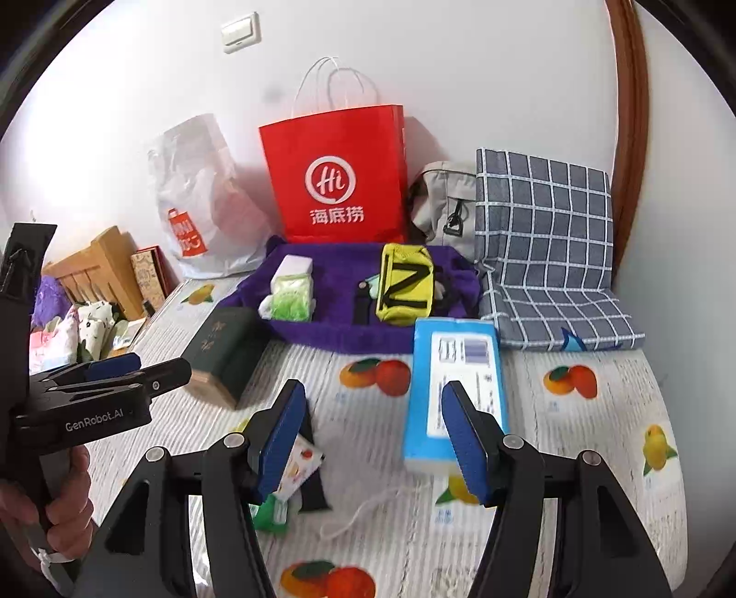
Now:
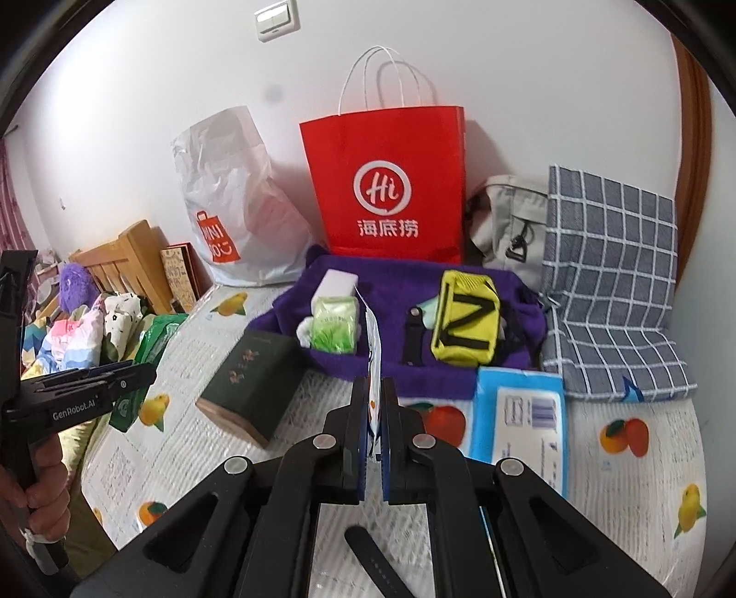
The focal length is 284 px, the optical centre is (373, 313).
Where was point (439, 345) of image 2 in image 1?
[383, 308]
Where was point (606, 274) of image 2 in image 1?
[538, 240]
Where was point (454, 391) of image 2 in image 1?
[398, 345]
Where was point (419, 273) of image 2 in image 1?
[366, 254]
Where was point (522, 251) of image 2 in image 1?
[458, 227]
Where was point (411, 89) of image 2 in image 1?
[355, 92]
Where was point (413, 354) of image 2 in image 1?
[361, 319]
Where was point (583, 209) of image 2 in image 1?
[508, 183]
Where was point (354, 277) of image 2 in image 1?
[309, 260]
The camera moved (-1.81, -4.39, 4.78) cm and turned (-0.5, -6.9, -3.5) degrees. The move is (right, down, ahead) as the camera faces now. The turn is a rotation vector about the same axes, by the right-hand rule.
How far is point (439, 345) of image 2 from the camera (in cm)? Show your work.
In image 1: (383, 308)
Lens distortion: small
With the camera's turn undone = (383, 308) rotated by (0.5, 6.9, 3.5) degrees = (418, 307)
Parallax in y = 307 - 345 = -38 px
Pixels from centre = 307 - 313 = -6 px
Depth = (focal length · move down - pixels from centre · move ahead) / parallax = (284 · (-4.39) - (-6) · 4.78) / (-38) = (-1246.76 - (-28.68)) / (-38) = -1218.08 / (-38) = 32.1 cm
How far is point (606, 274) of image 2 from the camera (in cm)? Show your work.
In image 1: (538, 240)
Lens distortion: too large to triangulate
Estimated depth ≈ 28.6 cm
